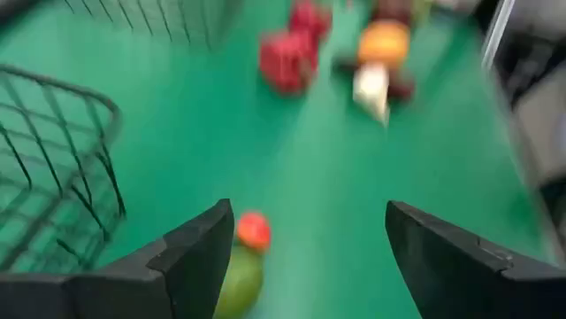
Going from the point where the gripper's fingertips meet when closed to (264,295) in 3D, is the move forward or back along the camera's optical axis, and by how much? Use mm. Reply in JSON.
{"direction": "forward", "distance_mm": 129}

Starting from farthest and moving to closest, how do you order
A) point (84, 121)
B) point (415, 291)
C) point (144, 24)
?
1. point (144, 24)
2. point (84, 121)
3. point (415, 291)

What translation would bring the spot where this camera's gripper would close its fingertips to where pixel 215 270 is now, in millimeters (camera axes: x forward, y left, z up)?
(-25, 31, -13)

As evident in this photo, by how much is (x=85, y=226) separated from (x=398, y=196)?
0.298m

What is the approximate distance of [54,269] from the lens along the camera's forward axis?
22.4 cm

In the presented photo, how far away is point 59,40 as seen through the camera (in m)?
0.343

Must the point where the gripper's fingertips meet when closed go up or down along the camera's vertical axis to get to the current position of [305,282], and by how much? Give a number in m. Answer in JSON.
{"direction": "down", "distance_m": 0.085}

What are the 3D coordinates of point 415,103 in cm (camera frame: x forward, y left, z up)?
(37.7, -17.2, 7.8)

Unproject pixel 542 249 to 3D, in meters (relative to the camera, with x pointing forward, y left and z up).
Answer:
(0.298, -0.270, -0.091)

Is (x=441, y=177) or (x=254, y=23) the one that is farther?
(x=254, y=23)

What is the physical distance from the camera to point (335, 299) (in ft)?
0.803

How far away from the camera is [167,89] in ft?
1.083

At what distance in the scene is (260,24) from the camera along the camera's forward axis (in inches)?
16.31

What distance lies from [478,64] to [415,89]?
0.470 ft

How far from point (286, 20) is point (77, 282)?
452 mm

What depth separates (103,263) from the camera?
23.2 cm

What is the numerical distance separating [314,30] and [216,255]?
0.395m

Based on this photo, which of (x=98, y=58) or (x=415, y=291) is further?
(x=98, y=58)

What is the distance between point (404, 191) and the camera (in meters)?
0.307

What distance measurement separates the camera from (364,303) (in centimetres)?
24.6

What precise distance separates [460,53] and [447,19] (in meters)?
0.088

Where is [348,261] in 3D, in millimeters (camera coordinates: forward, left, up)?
(262, -57, -91)

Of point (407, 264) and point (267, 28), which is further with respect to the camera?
point (267, 28)

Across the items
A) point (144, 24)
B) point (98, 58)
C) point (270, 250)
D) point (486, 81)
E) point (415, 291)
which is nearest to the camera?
point (415, 291)

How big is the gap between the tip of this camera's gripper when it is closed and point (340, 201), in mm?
188

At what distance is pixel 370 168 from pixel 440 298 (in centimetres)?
24.8

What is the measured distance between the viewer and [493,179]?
0.334 m
